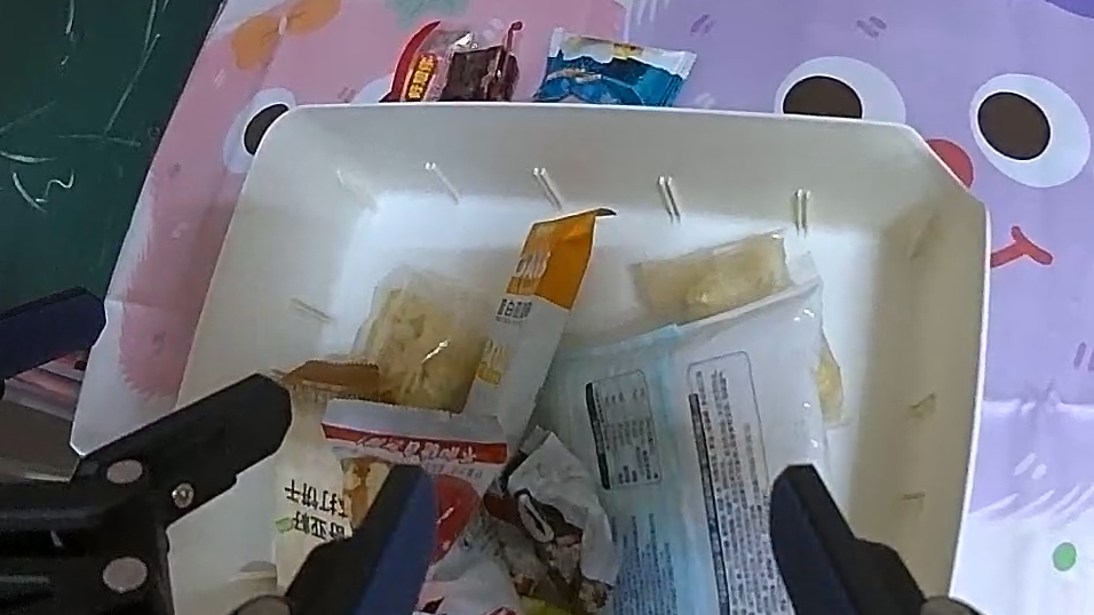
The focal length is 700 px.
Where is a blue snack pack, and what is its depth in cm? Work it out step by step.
Position in the image: (589, 68)
Opposite edges: (547, 64), (680, 89)
Size in the image = sqrt((680 - 547)^2 + (89 - 64)^2) = 135 px
Real size: about 7.1 cm
Distance = focal length * real size / size in the image = 700 * 7.1 / 135 = 36.8 cm
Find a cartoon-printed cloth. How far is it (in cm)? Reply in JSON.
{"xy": [958, 16], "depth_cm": 32.6}
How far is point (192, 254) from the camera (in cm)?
41.8
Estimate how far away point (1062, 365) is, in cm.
26.0
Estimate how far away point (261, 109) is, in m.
0.443
